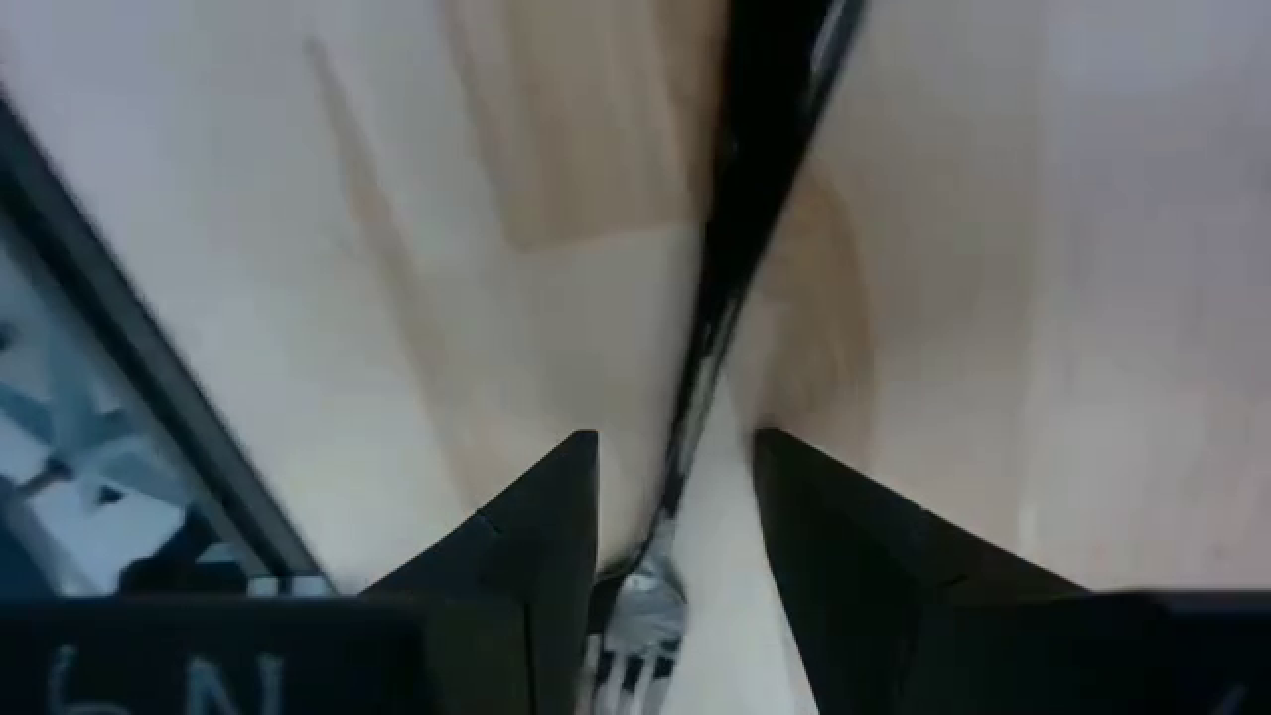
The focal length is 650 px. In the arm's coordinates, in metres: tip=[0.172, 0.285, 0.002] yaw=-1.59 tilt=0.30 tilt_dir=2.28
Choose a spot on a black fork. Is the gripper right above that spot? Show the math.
Black fork: at (692, 429)
Where the gripper would land: (698, 456)
Error right in the image ≈ -0.001 m
Error up in the image ≈ 0.006 m
Image right, in the arm's axes = (cos(yaw), sin(yaw)) = (cos(-1.59), sin(-1.59)) = (-0.019, -1.000)
Image up, in the arm's axes = (-sin(yaw), cos(yaw)) = (1.000, -0.019)
Move = error right × image right + error up × image up = -0.001 × (-0.019, -1.000) + 0.006 × (1.000, -0.019) = (0.006, 0.001) m
Target = tip + move = (0.172, 0.285) + (0.006, 0.001) = (0.178, 0.286) m
Distance to move = √(0.006² + 0.001²) = 0.006 m
Lined up (within 0.02 m)? 0.006 < 0.02, so yes
